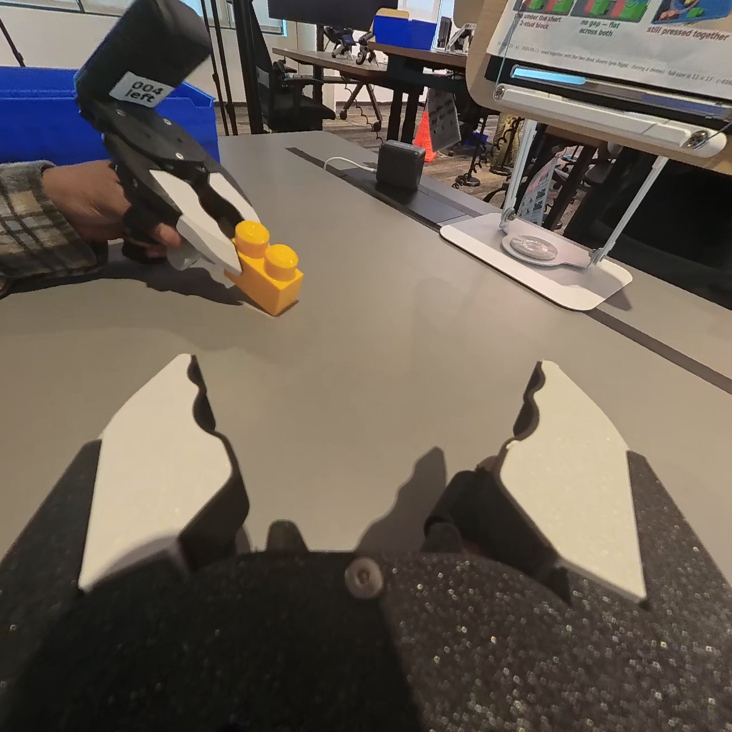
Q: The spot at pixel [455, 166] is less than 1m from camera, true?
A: nope
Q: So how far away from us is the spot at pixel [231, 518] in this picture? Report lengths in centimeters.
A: approximately 6.9cm
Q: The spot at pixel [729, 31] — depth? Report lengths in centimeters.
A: approximately 22.4cm
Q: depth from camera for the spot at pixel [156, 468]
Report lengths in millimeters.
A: approximately 71mm
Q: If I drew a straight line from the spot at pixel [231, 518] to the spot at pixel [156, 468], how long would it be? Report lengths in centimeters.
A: approximately 2.1cm
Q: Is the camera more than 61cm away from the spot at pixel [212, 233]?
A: nope
